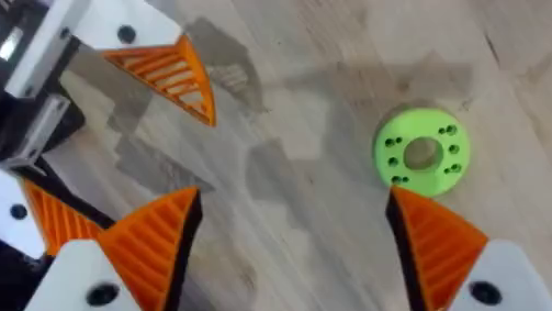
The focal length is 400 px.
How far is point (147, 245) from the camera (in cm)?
14.3
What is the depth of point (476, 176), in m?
0.406
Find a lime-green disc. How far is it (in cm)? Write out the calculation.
Location: (423, 153)
Endpoints: (377, 136), (467, 163)
Span in pixels = √((467 - 377)² + (163 - 136)²) = 94 px
Real span ≈ 9.0 cm
Depth = focal length · real span / span in pixels = 400 · 9.0 / 94 = 38.3 cm
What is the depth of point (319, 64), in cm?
38.8
